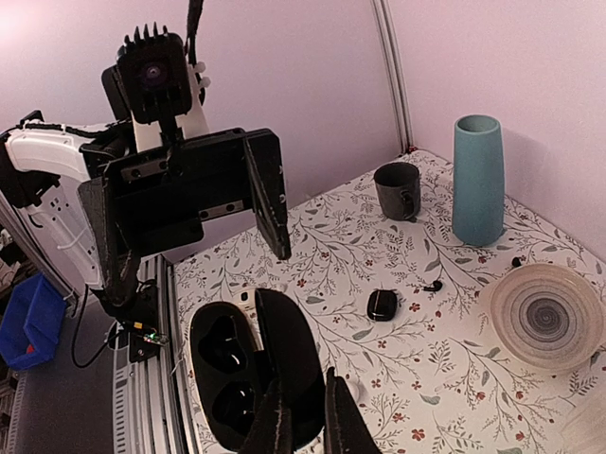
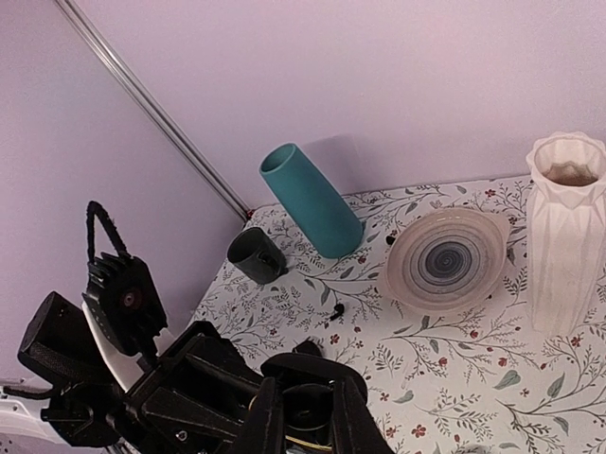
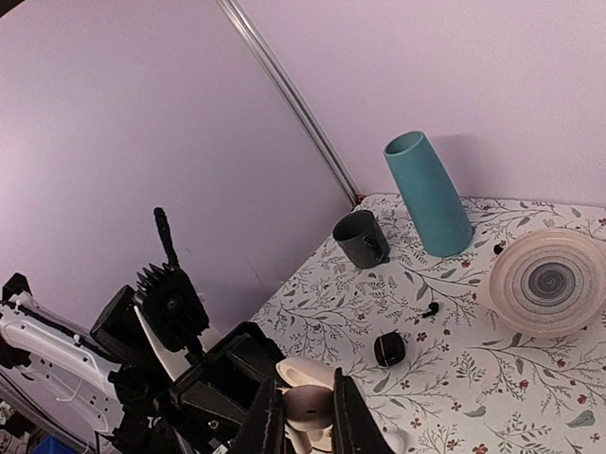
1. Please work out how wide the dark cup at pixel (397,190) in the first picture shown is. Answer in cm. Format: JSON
{"result_cm": 8.4}
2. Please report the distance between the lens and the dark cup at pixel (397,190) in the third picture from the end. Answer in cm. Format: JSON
{"result_cm": 56.9}
